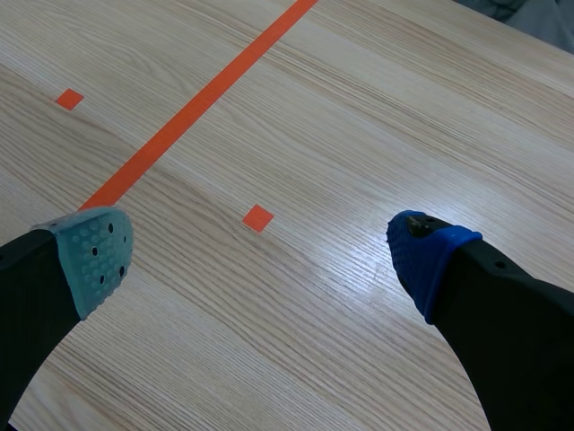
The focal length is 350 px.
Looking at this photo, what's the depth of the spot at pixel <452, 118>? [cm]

roughly 37.6 cm

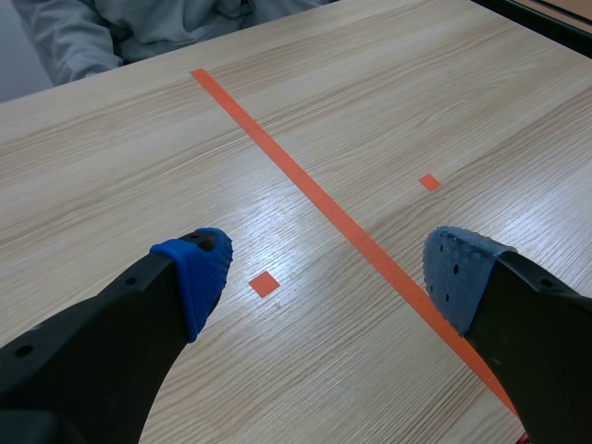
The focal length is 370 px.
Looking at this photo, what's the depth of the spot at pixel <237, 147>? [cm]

roughly 41.0 cm

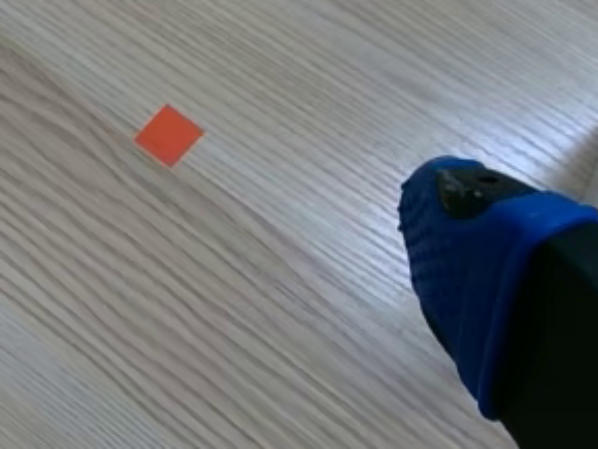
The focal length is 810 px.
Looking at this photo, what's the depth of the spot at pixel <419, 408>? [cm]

roughly 30.2 cm

